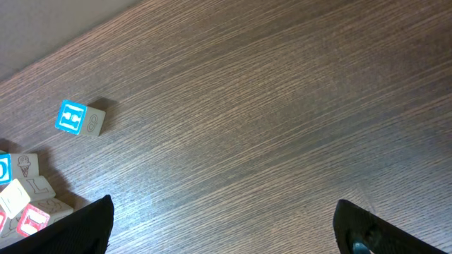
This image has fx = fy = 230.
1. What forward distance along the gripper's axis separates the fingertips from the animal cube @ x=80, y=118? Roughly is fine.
Around 14 cm to go.
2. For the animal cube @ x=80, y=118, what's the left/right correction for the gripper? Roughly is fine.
Maybe 14 cm left.
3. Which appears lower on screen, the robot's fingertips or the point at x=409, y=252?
The point at x=409, y=252 is lower in the shot.
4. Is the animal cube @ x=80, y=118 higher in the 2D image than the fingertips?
Yes.
